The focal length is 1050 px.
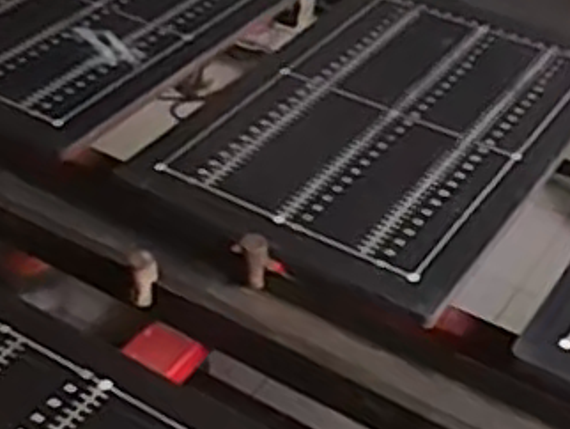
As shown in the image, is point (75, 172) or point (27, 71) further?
point (27, 71)

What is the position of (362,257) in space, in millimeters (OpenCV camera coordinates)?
(80, 45, 1085)

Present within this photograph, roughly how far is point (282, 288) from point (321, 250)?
0.068 meters

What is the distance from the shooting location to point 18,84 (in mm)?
1454

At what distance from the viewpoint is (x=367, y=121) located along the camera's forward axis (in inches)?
51.49

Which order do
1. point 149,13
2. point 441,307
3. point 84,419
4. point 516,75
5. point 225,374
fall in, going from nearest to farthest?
point 84,419 < point 441,307 < point 516,75 < point 149,13 < point 225,374

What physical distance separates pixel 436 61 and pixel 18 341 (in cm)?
70.9

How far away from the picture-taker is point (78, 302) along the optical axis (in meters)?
2.406

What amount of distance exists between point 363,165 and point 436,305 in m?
0.260

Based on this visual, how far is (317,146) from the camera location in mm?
1287

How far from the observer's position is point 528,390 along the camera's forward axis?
96.6 cm

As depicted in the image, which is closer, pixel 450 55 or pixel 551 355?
pixel 551 355

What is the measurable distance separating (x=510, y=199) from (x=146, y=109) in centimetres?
49.3

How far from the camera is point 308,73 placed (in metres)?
1.389

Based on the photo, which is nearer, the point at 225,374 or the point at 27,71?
the point at 27,71

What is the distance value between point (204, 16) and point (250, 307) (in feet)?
2.164

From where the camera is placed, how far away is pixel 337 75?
139.9 cm

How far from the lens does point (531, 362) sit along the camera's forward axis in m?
0.987

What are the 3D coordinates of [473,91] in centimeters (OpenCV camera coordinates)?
(24.9, -16.3, 138.4)

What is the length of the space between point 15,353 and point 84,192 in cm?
28.7

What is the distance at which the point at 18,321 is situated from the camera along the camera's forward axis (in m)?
1.027

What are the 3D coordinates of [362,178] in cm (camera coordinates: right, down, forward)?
(9.2, -4.3, 124.9)

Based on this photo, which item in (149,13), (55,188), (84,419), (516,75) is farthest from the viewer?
(149,13)
